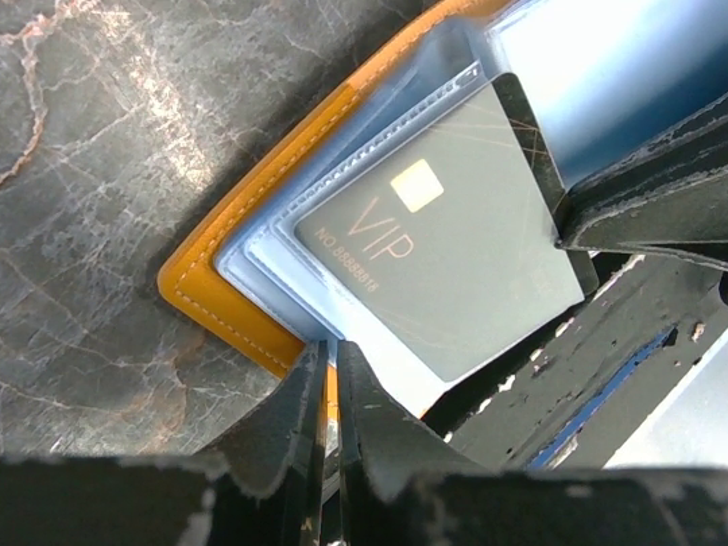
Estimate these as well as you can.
The spot at pixel (294,69) sits 0.121 m from the camera.
Taking depth into account, the spot at pixel (503,169) and the spot at pixel (425,376) are 0.063 m apart.
The spot at pixel (11,357) has a depth from the camera of 0.106 m.
